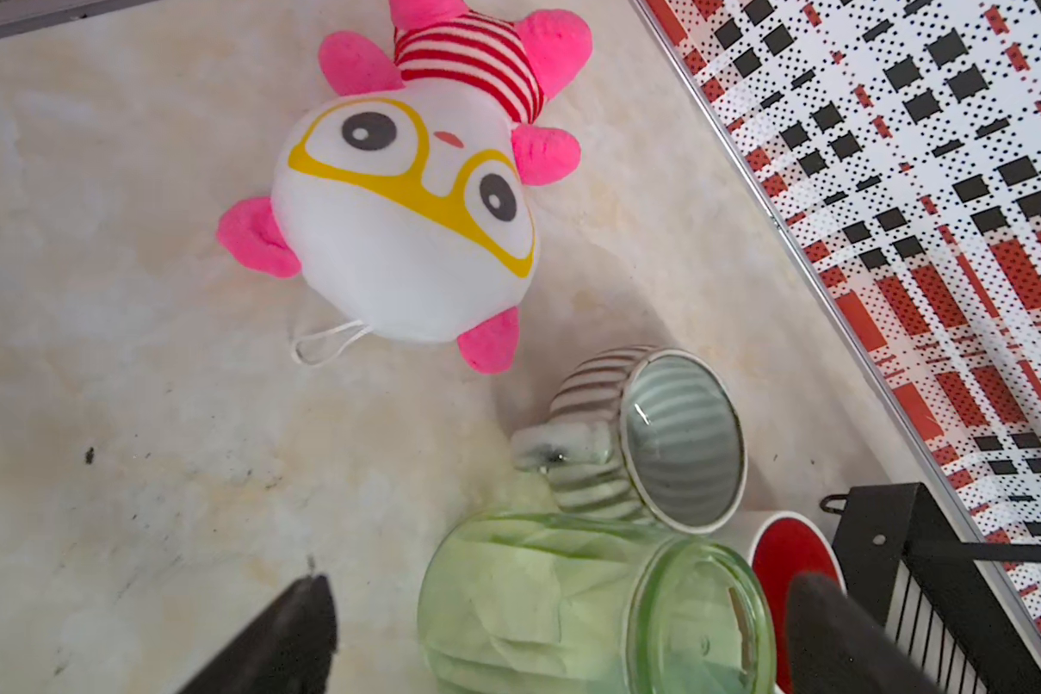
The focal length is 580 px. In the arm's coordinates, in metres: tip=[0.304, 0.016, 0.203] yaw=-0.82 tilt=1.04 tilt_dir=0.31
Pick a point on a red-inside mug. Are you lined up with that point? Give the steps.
Red-inside mug: at (785, 548)
Where the gripper would land if lowered vertically: (278, 580)
Error right in the image ≈ 0.247 m
Error up in the image ≈ 0.013 m
Image right, in the arm's axes = (cos(yaw), sin(yaw)) = (cos(-0.82), sin(-0.82)) = (0.682, -0.731)
Image up, in the arm's axes = (-sin(yaw), cos(yaw)) = (0.731, 0.682)
Move = error right · image right + error up · image up = 0.247 · (0.682, -0.731) + 0.013 · (0.731, 0.682) = (0.178, -0.172) m
Goal = tip + move = (0.304, 0.016) + (0.178, -0.172) = (0.482, -0.156) m
Distance to move = √(0.178² + (-0.172)²) = 0.248 m
Lined up (within 0.02 m)? 0.248 ≥ 0.02, so no
